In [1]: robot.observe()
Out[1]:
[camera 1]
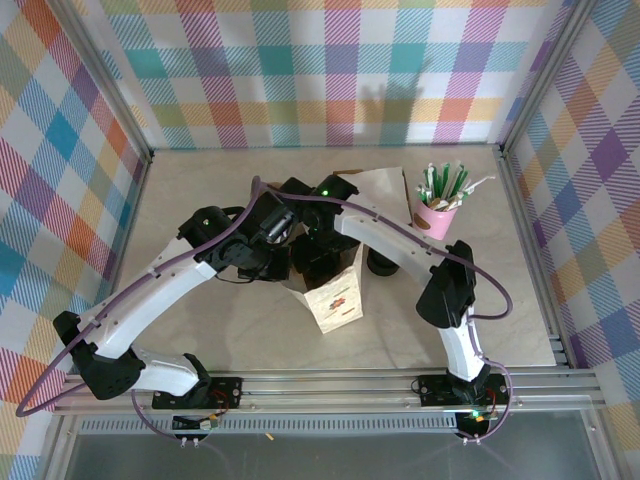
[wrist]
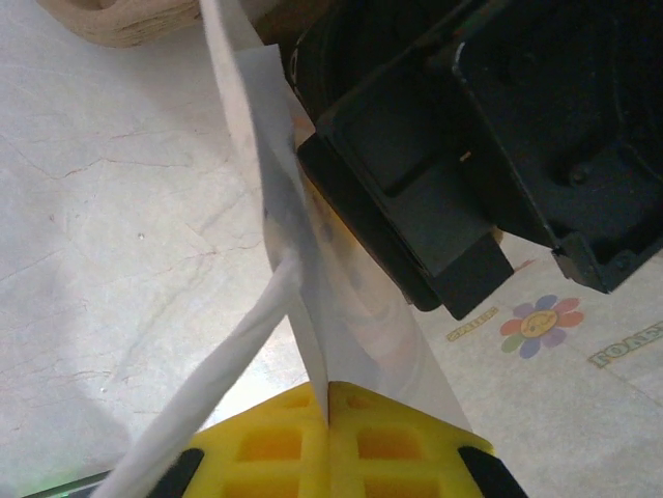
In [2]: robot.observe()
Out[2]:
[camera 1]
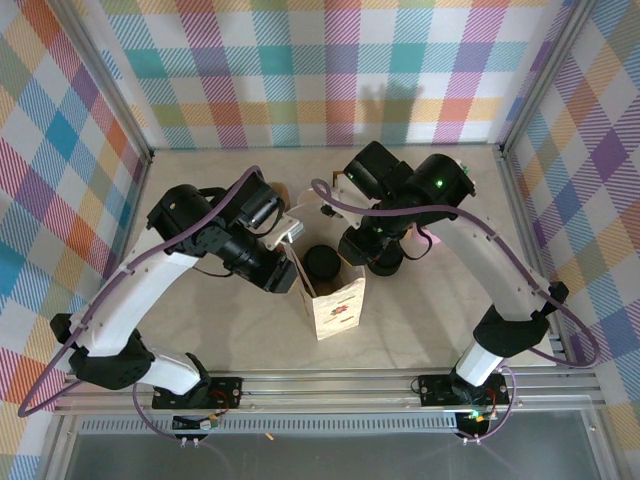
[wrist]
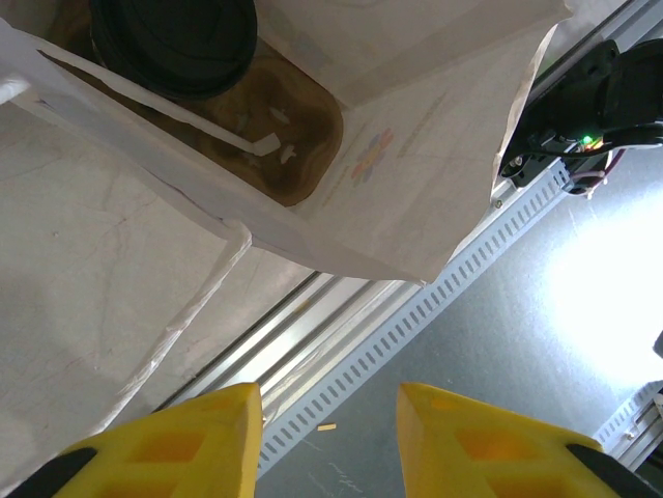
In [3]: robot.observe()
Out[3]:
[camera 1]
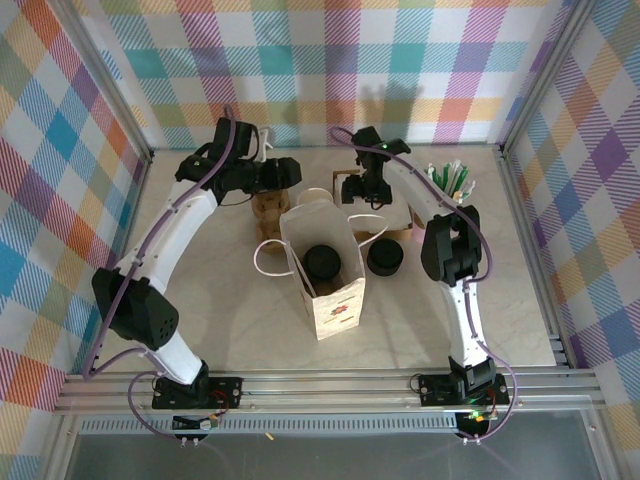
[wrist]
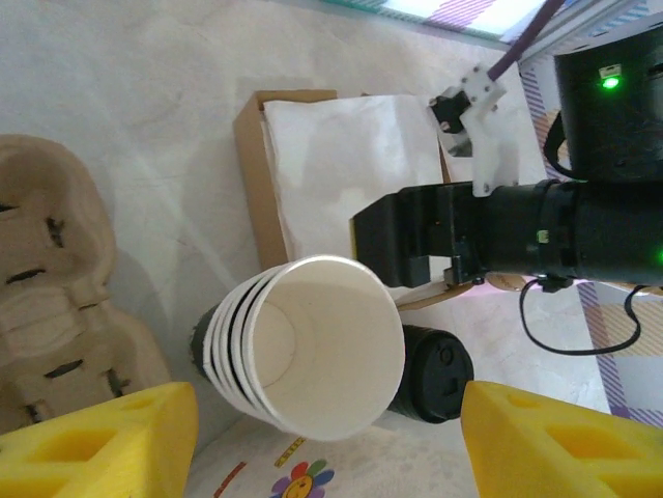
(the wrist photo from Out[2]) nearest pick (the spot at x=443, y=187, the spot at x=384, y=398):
the spot at x=443, y=187
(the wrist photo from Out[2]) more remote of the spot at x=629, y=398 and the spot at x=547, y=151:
the spot at x=629, y=398
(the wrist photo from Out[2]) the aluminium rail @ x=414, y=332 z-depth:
0.462 m
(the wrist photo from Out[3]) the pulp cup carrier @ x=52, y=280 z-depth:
0.246 m
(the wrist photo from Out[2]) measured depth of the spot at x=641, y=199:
0.538 m
